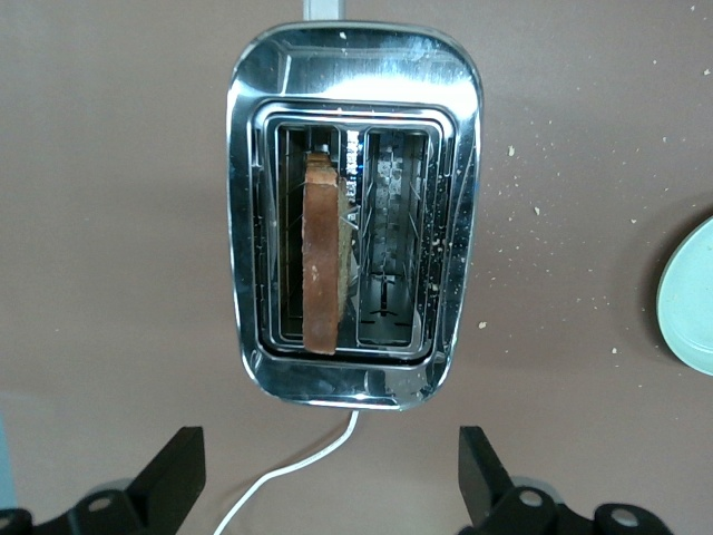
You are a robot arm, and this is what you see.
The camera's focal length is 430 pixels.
Q: The point at (x=689, y=123) or the toaster near (x=354, y=216), which one's closer?
A: the toaster near (x=354, y=216)
Q: depth of the point at (x=74, y=503)
Report lengths in cm. A rough figure will do.
A: ~59 cm
Q: How do the point at (x=377, y=132) and the point at (x=223, y=21) compare, which is closer to the camera?
A: the point at (x=377, y=132)
Q: Distance from camera to the point at (x=474, y=35): does it exceed 52 cm?
A: no
Q: Q: distance between the point at (x=502, y=51) and the toaster near (x=354, y=216)? Report lengths in cm. A rough figure will do.
A: ~25 cm
Q: Is the point at (x=502, y=51) located more distant from the camera compared to the point at (x=380, y=372)?
A: yes
Q: what is distance between the point at (x=223, y=21) and the point at (x=689, y=123)
Report lengths in cm. A rough figure will do.
A: ~44 cm
